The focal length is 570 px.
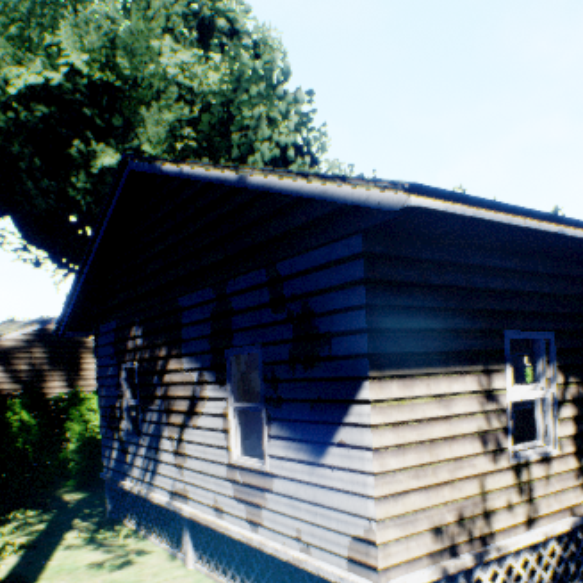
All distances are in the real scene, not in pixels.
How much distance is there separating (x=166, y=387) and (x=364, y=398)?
5.46 metres

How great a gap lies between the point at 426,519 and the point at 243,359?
1065 centimetres

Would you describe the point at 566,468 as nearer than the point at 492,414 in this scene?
No

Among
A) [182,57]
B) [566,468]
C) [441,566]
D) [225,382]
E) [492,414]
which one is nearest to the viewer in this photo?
[441,566]

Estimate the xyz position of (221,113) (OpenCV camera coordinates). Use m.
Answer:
(-2.83, -7.46, 27.35)

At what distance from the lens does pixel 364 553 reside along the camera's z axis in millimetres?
5294

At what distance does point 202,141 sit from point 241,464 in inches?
899

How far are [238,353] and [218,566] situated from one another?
11.4 feet

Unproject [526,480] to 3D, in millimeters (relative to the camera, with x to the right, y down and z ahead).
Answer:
(2888, 2308, 6431)

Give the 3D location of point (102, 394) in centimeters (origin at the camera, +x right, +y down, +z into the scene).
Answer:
(-431, 248, 1361)

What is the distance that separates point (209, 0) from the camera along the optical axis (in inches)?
1455

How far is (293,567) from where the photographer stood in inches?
260

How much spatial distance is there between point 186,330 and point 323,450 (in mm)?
3998

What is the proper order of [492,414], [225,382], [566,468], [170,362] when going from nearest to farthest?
[492,414], [566,468], [225,382], [170,362]

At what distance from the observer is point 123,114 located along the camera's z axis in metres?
26.8

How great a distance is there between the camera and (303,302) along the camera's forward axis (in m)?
6.41

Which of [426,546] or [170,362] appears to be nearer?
[426,546]

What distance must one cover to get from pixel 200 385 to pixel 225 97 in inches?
906

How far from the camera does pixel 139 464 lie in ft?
37.2

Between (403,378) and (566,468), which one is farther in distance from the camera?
(566,468)

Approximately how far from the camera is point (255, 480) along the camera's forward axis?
23.8 ft

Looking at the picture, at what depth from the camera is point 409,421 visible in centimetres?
557

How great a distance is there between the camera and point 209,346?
8.54 m
